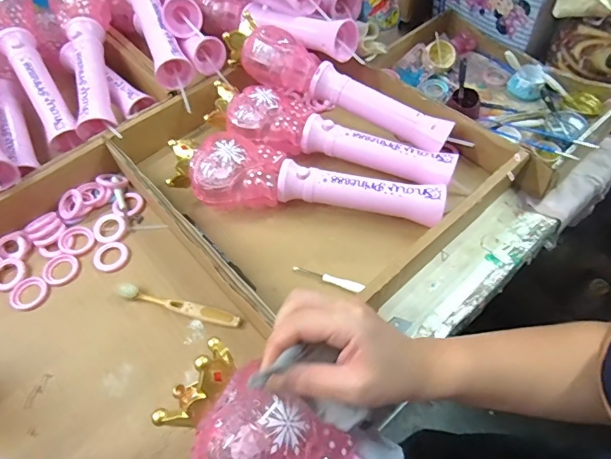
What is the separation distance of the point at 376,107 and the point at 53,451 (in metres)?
0.484

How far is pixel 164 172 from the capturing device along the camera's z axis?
0.548m

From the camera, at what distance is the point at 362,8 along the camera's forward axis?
615mm

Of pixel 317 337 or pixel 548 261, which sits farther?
pixel 548 261

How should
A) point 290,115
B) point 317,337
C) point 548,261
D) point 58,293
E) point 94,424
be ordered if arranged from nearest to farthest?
point 317,337 < point 94,424 < point 58,293 < point 290,115 < point 548,261

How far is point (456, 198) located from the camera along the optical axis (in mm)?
509

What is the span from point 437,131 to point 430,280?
0.178m

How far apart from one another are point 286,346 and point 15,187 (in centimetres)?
39.8

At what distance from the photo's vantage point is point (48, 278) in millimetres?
464

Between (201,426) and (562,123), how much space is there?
21.46 inches

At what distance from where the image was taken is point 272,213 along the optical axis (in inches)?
19.63

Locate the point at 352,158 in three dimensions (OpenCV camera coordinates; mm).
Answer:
(57, -85, 506)

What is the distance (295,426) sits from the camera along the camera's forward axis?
0.272 m

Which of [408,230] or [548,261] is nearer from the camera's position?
[408,230]

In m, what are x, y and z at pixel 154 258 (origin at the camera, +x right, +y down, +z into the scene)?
(-0.171, 0.033, 0.476)

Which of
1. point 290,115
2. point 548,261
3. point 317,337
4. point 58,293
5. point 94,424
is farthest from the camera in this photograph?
point 548,261

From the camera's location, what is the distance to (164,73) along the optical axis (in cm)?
55.2

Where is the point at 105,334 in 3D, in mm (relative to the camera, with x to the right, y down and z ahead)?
(-202, 106, 425)

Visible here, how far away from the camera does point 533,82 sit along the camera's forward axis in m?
0.574

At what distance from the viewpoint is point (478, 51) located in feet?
2.129

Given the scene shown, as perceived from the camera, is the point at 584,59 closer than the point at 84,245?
No

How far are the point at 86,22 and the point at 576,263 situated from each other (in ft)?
3.189

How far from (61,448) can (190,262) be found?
0.671 feet
